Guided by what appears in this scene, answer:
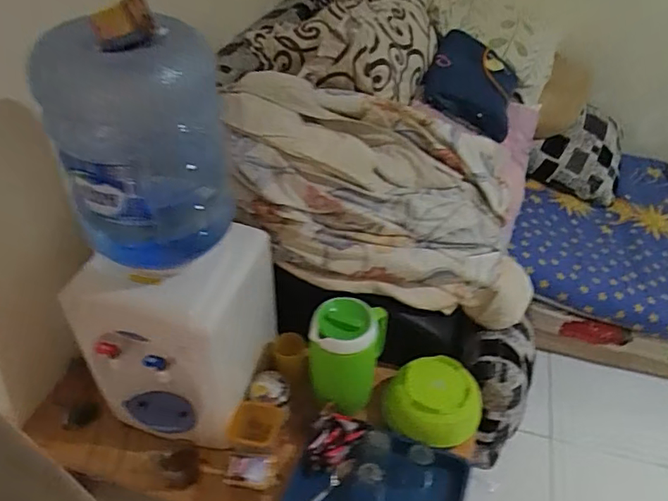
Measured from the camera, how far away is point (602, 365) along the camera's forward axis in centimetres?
172.7

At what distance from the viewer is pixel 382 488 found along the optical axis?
108.6 centimetres

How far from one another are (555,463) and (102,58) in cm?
149.1

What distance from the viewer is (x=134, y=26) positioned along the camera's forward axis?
777mm

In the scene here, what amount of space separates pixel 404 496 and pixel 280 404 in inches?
12.87

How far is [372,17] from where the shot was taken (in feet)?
4.87

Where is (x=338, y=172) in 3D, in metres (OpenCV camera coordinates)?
(0.010, -0.165, 1.122)

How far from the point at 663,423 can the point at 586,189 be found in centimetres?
82.4

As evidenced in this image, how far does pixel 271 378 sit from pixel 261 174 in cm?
45.9

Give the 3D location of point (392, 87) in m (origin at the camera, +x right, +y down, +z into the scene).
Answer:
(0.163, -0.452, 1.456)

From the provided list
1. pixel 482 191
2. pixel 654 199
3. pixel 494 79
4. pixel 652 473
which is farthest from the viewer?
pixel 654 199

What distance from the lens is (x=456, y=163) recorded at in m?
1.28

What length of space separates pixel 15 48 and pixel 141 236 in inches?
12.37

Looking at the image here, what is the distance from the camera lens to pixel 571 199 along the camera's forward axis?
6.266 ft

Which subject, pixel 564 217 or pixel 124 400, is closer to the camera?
pixel 124 400

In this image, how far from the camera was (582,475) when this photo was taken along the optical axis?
1.46 meters

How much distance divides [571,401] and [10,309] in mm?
1570

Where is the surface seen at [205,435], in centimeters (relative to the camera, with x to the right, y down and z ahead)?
(-27.5, 39.5, 112.8)

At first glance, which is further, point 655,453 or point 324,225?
point 655,453

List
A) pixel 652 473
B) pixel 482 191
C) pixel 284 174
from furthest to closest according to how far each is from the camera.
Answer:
pixel 652 473
pixel 482 191
pixel 284 174

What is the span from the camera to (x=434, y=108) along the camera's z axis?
5.011 ft

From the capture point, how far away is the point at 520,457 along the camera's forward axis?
58.30 inches

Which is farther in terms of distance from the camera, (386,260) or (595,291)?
(595,291)
